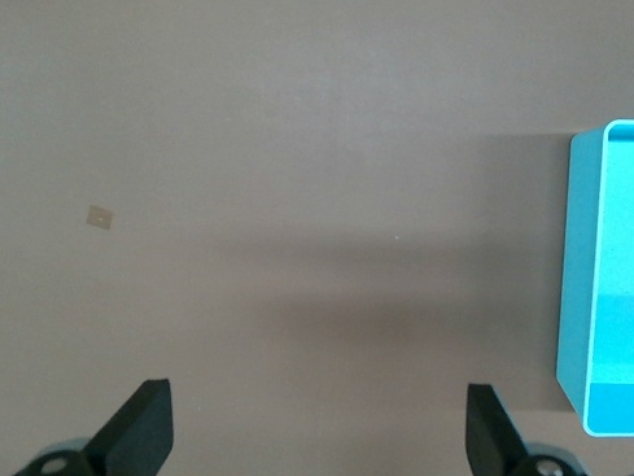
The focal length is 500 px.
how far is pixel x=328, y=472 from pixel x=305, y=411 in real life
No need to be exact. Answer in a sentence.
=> Between pixel x=305, y=411 and pixel x=328, y=472, the distance is 0.09 metres.
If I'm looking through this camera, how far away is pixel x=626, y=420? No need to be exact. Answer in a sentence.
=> The camera is separated from pixel x=626, y=420 by 0.51 metres.
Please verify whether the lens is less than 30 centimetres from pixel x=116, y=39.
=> no
